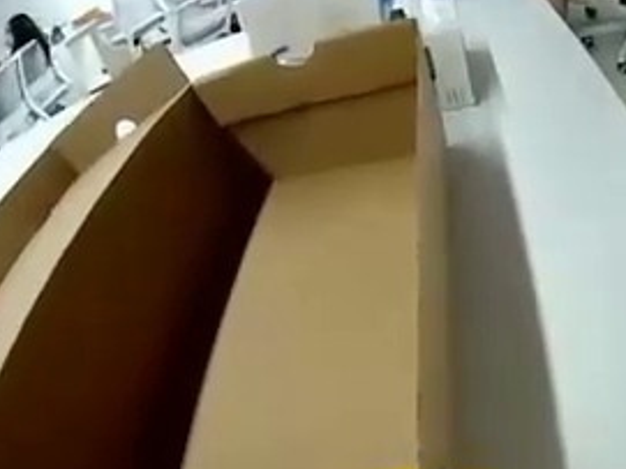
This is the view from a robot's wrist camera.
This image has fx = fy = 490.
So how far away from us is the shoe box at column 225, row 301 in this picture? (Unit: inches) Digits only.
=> 10.7
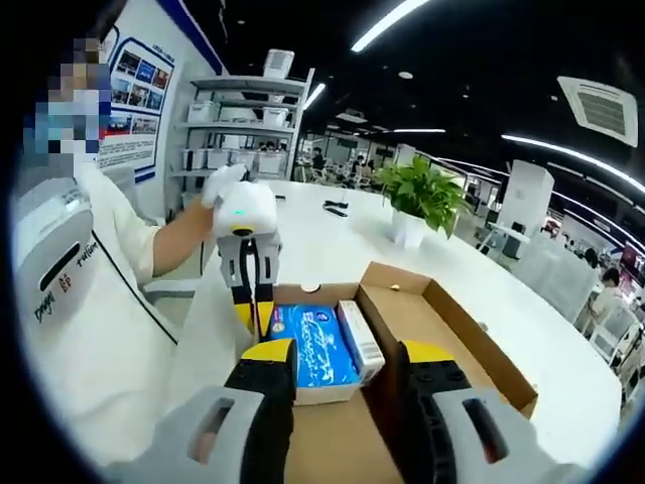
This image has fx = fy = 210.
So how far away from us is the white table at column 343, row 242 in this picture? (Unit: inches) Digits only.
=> 27.6
